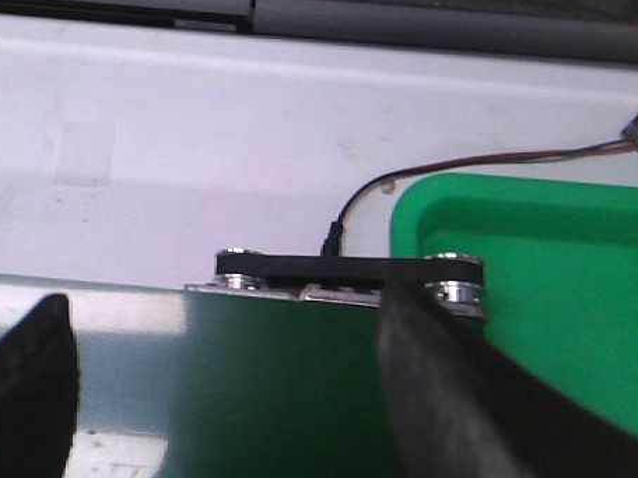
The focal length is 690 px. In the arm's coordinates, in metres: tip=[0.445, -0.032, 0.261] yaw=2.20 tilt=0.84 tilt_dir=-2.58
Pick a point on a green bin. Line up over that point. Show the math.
Green bin: at (561, 278)
Where the gripper would land: (208, 435)
Gap right in the picture ≈ 0.186 m
Gap up in the picture ≈ 0.079 m
Picture right, in the arm's axes = (cos(yaw), sin(yaw)) = (cos(2.20), sin(2.20)) = (-0.589, 0.808)
Picture up, in the arm's axes = (-sin(yaw), cos(yaw)) = (-0.808, -0.589)
Move = gap right * picture right + gap up * picture up = 0.186 * (-0.589, 0.808) + 0.079 * (-0.808, -0.589) = (-0.173, 0.104) m
Goal = tip + move = (0.445, -0.032) + (-0.173, 0.104) = (0.272, 0.072) m
Length of the move = sqrt((-0.173)^2 + 0.104^2) = 0.202 m
Lined up before moving (within 0.02 m)? 0.202 >= 0.02, so no
